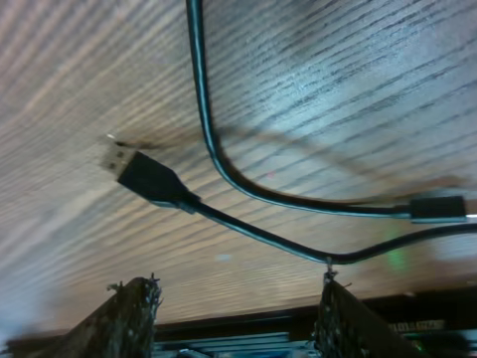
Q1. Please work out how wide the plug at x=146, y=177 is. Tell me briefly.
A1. 16 mm, roughly.

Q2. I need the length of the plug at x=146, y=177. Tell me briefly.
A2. Roughly 45 mm.

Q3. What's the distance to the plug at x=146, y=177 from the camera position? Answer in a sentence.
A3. I'd say 139 mm.

